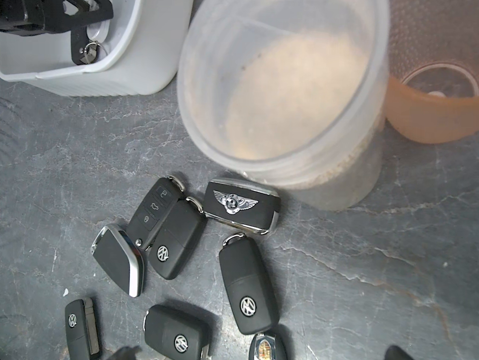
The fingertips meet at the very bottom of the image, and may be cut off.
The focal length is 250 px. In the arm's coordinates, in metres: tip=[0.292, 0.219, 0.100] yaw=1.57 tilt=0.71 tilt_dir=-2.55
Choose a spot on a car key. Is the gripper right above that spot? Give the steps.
Car key: at (249, 288)
Spot straight below the gripper: (319, 299)
Gap right in the image ~ -0.047 m
Gap up in the image ~ 0.006 m
Image right, in the arm's axes = (cos(yaw), sin(yaw)) = (cos(1.57), sin(1.57)) = (0.001, 1.000)
Image up, in the arm's axes = (-sin(yaw), cos(yaw)) = (-1.000, 0.001)
Move = gap right * image right + gap up * image up = -0.047 * (0.001, 1.000) + 0.006 * (-1.000, 0.001) = (-0.006, -0.047) m
Target = tip + move = (0.292, 0.219) + (-0.006, -0.047) = (0.286, 0.172) m
Distance to move = sqrt((-0.006)**2 + (-0.047)**2) = 0.047 m
Lined up (within 0.02 m)? 0.047 >= 0.02, so no
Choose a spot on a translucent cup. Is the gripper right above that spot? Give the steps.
Translucent cup: at (284, 72)
Spot straight below the gripper: (319, 299)
Gap right in the image ~ 0.013 m (measured in the arm's xy plane; from this camera angle, the point appears left of the landing spot)
Gap up in the image ~ 0.096 m
Image right, in the arm's axes = (cos(yaw), sin(yaw)) = (cos(1.57), sin(1.57)) = (0.001, 1.000)
Image up, in the arm's axes = (-sin(yaw), cos(yaw)) = (-1.000, 0.001)
Move = gap right * image right + gap up * image up = 0.013 * (0.001, 1.000) + 0.096 * (-1.000, 0.001) = (-0.096, 0.013) m
Target = tip + move = (0.292, 0.219) + (-0.096, 0.013) = (0.196, 0.232) m
Distance to move = sqrt((-0.096)**2 + 0.013**2) = 0.097 m
Lined up (within 0.02 m)? 0.097 >= 0.02, so no
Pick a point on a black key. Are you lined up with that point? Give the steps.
Black key: at (183, 226)
Spot straight below the gripper: (319, 299)
Gap right in the image ~ -0.111 m
Gap up in the image ~ 0.048 m
Image right, in the arm's axes = (cos(yaw), sin(yaw)) = (cos(1.57), sin(1.57)) = (0.001, 1.000)
Image up, in the arm's axes = (-sin(yaw), cos(yaw)) = (-1.000, 0.001)
Move = gap right * image right + gap up * image up = -0.111 * (0.001, 1.000) + 0.048 * (-1.000, 0.001) = (-0.048, -0.111) m
Target = tip + move = (0.292, 0.219) + (-0.048, -0.111) = (0.244, 0.108) m
Distance to move = sqrt((-0.048)**2 + (-0.111)**2) = 0.121 m
Lined up (within 0.02 m)? 0.121 >= 0.02, so no
